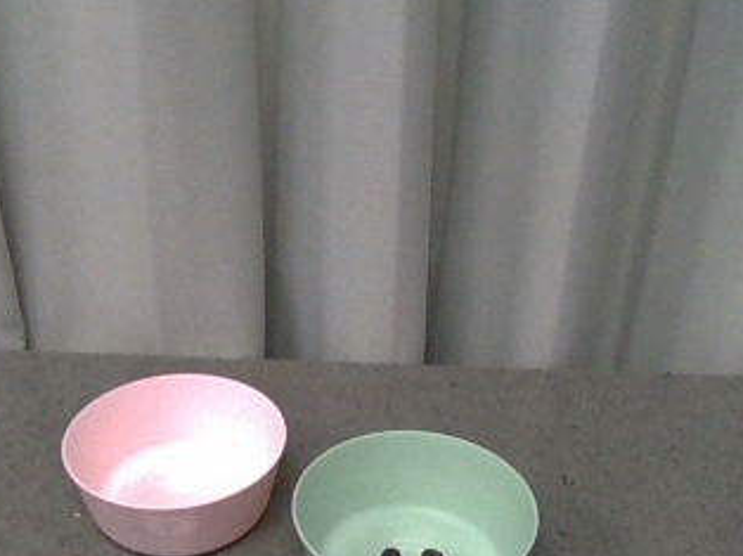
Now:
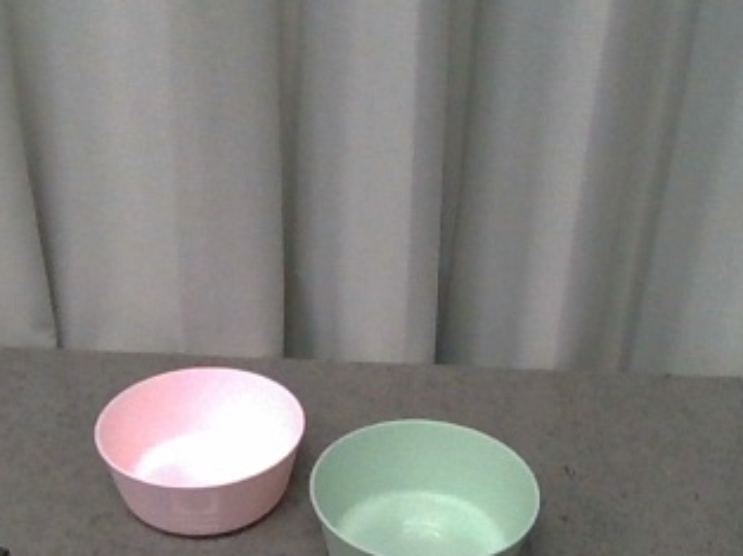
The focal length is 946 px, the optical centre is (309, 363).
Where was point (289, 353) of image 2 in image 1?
[271, 353]
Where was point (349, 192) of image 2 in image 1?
[332, 185]
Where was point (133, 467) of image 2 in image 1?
[102, 486]
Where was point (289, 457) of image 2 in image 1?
[269, 474]
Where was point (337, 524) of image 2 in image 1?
[320, 546]
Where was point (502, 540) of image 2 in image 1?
out of view
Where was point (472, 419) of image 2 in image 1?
[463, 425]
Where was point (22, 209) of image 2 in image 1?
out of view
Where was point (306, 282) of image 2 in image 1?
[288, 279]
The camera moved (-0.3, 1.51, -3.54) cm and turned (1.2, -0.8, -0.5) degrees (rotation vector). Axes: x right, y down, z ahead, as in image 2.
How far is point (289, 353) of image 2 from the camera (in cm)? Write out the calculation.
Same point in image 1: (271, 353)
Lens distortion: small
Corrected for the turn = (271, 353) rotated by (-1.2, 0.8, 0.5) degrees = (284, 373)
Shift in y = 373 - 353 = 20 px
Pixels from centre = 373 - 363 = 10 px
Depth = (focal length · move down - pixels from centre · move ahead) / shift = (946 · 1.51 - 10 · (-3.54)) / 20 = (1428.46 - (-35.4)) / 20 = 1463.86 / 20 = 73.2 cm
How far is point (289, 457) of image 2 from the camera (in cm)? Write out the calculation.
Same point in image 1: (269, 474)
Lens distortion: small
Corrected for the turn = (269, 474) rotated by (-1.2, 0.8, 0.5) degrees = (281, 494)
Shift in y = 494 - 457 = 37 px
Pixels from centre = 494 - 363 = 131 px
Depth = (focal length · move down - pixels from centre · move ahead) / shift = (946 · 1.51 - 131 · (-3.54)) / 37 = (1428.46 - (-463.74)) / 37 = 1892.2 / 37 = 51.1 cm
